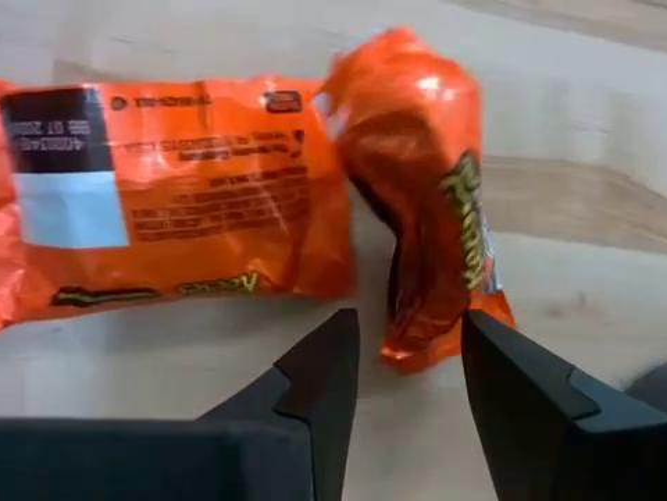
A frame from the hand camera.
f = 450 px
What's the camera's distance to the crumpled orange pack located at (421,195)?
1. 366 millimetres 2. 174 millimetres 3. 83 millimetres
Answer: 3
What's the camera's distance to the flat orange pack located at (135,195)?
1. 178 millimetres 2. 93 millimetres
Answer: 2
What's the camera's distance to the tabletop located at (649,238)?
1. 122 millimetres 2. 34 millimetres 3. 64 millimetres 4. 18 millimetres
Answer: 1
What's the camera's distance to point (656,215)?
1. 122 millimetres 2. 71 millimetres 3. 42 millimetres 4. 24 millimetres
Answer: 1
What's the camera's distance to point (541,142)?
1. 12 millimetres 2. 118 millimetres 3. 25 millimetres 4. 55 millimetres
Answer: 2
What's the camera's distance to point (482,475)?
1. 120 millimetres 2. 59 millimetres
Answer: 1
